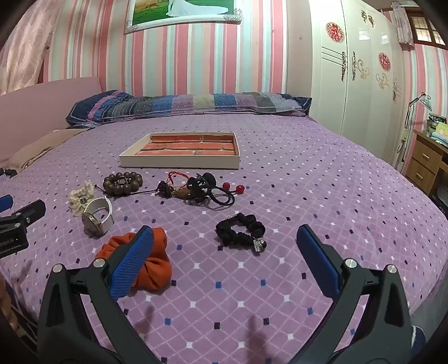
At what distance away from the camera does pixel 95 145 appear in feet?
2.124

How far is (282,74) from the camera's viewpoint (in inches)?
64.62

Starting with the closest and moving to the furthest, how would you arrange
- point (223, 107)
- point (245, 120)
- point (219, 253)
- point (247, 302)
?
point (247, 302) < point (219, 253) < point (245, 120) < point (223, 107)

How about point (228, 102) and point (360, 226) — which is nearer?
point (360, 226)

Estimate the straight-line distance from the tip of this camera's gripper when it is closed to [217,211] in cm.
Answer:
15.6

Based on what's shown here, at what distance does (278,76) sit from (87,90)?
2.204 m

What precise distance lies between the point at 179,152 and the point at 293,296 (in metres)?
0.488

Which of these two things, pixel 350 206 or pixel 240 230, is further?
pixel 350 206

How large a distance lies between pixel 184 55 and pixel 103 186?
5.994ft

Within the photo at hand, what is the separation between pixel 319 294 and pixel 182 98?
4.585 feet

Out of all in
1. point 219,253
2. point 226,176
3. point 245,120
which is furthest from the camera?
point 245,120

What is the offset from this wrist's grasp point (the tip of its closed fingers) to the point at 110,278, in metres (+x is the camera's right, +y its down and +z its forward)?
(-0.051, 0.008, -0.075)

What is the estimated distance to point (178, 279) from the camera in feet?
0.577

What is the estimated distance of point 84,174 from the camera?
389 mm

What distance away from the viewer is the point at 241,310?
14.6 centimetres

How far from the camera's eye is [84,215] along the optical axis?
0.202 m

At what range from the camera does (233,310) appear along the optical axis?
0.147 meters

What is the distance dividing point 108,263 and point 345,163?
62.5 cm

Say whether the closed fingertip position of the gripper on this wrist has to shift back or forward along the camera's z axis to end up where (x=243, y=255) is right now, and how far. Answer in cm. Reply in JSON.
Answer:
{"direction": "forward", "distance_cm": 7.4}

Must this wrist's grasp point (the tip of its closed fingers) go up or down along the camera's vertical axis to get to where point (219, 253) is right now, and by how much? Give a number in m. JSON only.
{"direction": "down", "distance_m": 0.059}

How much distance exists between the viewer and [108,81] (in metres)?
1.546

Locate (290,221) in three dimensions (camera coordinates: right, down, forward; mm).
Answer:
(105, 68, 252)

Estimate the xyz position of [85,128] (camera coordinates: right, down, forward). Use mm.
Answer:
(-1065, -379, 973)

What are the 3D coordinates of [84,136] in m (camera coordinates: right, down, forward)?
(-0.893, -0.267, 0.822)

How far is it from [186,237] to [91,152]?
628 millimetres

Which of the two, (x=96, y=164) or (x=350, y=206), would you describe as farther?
(x=96, y=164)

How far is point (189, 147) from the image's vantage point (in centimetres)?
57.4
